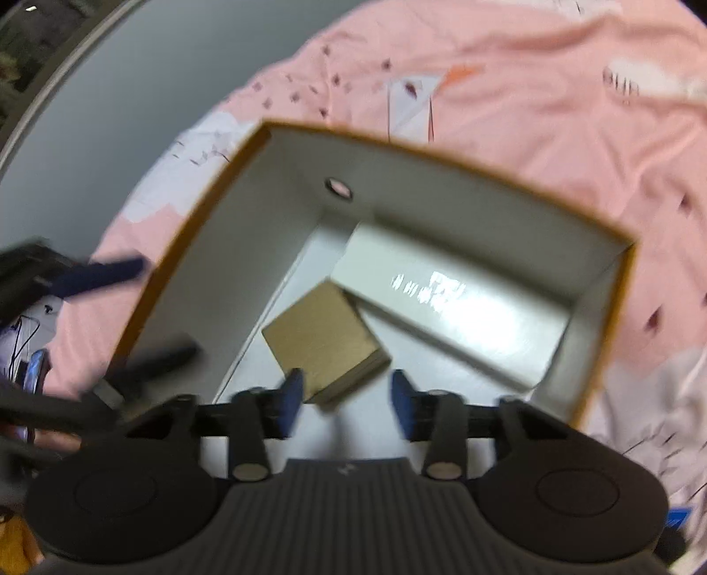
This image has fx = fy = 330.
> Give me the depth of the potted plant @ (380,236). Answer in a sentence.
I can't find the potted plant in this picture.
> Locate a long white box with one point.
(455,301)
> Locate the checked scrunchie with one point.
I can't answer that: there isn't a checked scrunchie in the photo.
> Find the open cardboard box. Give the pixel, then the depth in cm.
(230,208), 18.8 cm
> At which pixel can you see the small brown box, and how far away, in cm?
(323,341), 19.2 cm
